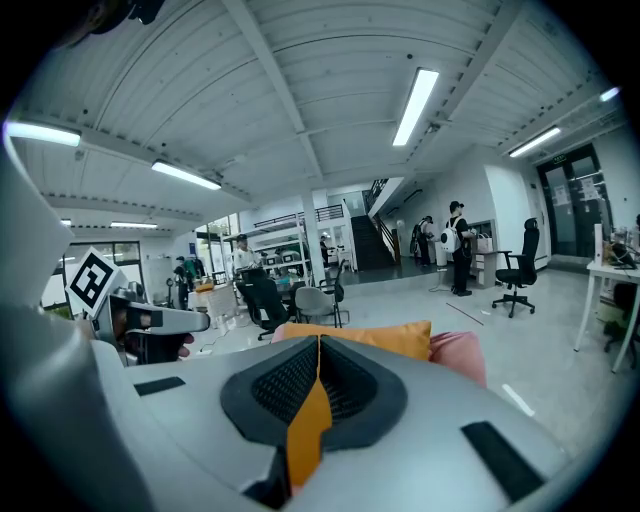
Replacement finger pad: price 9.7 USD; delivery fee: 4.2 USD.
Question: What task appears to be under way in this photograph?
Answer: A gripper appears to be grasping a piece of orange, fabric-like material.

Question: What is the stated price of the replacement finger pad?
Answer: 9.7 USD

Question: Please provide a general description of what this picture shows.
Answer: The picture is a wide-angle view from a gripper in a bright, white-ceilinged workspace containing chairs, desks, a staircase and several people.

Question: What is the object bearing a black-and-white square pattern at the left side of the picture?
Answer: A square fiducial marker

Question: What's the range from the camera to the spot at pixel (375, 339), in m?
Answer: 0.31 m.

